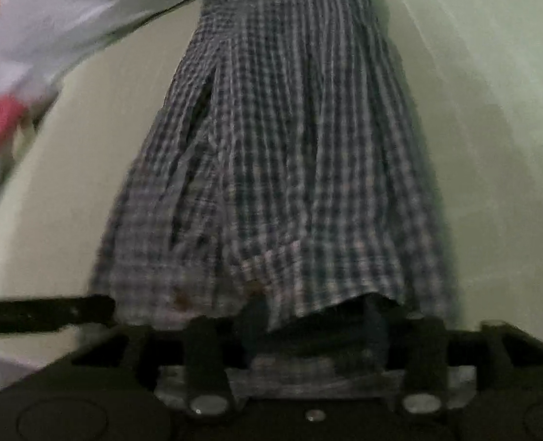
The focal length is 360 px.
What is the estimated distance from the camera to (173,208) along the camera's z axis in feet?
0.86

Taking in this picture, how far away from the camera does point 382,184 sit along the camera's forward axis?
0.21m

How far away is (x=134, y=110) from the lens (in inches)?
17.29

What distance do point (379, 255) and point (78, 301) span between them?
0.17 meters

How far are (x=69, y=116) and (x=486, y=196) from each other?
63.8 cm

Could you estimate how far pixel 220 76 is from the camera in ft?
1.01

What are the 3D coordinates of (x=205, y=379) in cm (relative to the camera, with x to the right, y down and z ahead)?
(-1.4, 3.1, 6.6)

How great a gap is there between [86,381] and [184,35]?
0.56 m

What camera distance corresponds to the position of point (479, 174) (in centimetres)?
20.3

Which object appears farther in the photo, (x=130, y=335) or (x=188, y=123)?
(x=188, y=123)

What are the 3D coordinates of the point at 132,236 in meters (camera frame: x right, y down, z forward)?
(-0.109, 0.013, 0.269)

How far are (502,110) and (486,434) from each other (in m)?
0.25

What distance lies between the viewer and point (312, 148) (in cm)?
24.3

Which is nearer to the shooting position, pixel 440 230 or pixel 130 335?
pixel 130 335

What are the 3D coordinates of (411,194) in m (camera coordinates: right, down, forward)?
(0.081, -0.015, 0.200)

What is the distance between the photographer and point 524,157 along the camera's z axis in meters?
0.19

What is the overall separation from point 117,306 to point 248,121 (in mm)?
168

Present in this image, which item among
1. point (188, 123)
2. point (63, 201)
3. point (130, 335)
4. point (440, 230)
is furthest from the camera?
point (63, 201)

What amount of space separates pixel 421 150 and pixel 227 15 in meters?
0.32

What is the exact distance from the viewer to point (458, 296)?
0.575 feet

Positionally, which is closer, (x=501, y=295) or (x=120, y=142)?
(x=501, y=295)

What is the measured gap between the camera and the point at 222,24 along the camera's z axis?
1.310ft

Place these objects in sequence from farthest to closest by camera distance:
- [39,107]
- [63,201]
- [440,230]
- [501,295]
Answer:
[39,107], [63,201], [440,230], [501,295]
